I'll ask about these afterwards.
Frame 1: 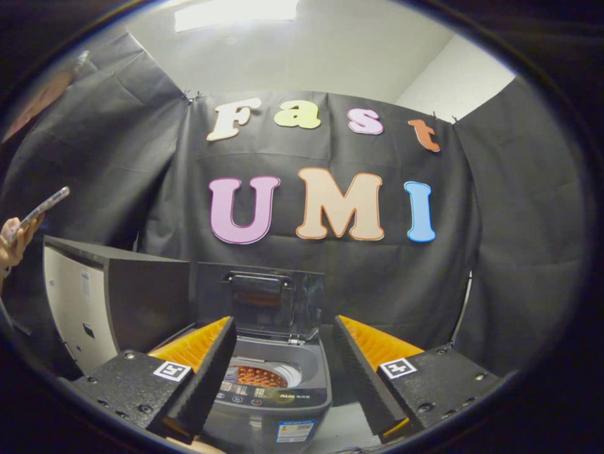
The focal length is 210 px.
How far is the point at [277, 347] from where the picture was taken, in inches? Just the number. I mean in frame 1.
17.7
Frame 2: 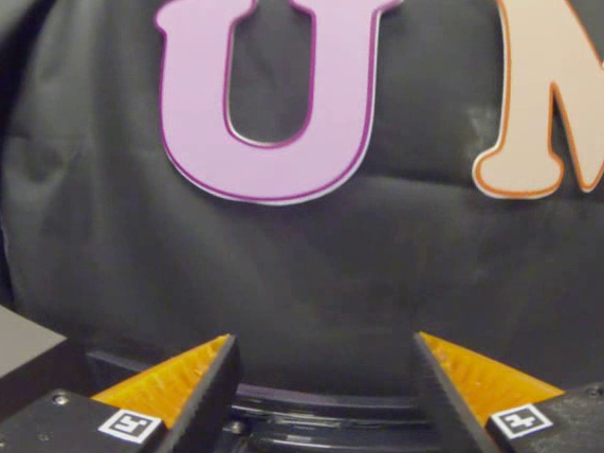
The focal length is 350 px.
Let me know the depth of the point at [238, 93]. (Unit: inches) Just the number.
12.4
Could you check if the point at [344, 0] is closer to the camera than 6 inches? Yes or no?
no
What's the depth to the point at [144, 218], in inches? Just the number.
14.5
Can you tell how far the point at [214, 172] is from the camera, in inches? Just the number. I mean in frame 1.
31.8
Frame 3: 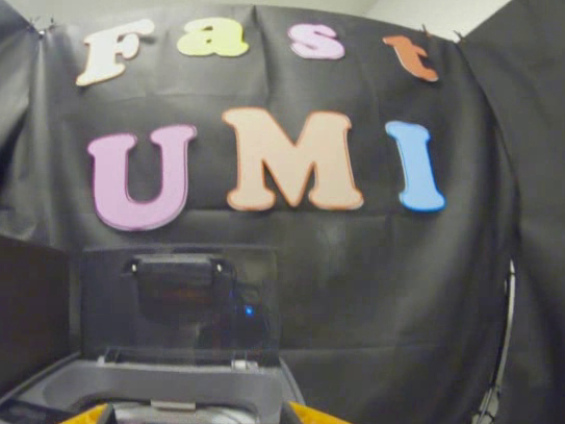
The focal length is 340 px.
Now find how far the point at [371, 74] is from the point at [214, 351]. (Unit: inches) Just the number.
37.6
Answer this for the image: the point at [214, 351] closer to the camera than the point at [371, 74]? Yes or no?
yes
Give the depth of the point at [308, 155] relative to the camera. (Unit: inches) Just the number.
32.3
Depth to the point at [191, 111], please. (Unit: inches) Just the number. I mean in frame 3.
32.3
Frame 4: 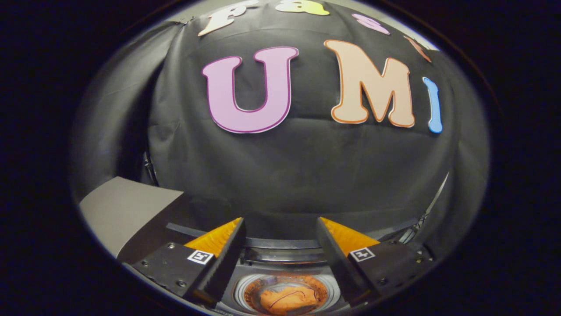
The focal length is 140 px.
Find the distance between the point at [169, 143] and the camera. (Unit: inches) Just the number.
13.4
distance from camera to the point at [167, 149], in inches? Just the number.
13.5
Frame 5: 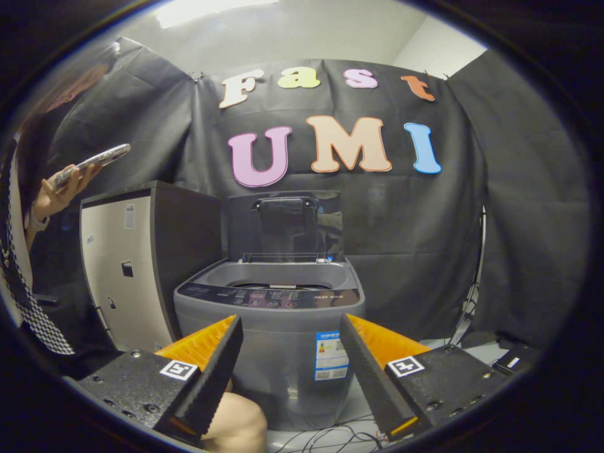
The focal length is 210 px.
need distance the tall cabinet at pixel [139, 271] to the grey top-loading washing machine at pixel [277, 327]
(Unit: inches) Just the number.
11.7
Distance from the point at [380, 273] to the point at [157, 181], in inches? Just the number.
30.8
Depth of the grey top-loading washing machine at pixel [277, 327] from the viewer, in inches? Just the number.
10.7
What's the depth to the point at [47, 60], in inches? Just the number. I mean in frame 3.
31.9
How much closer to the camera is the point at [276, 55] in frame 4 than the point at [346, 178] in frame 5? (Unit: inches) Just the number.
20.5
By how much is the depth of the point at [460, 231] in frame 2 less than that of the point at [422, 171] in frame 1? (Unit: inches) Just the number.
20.8
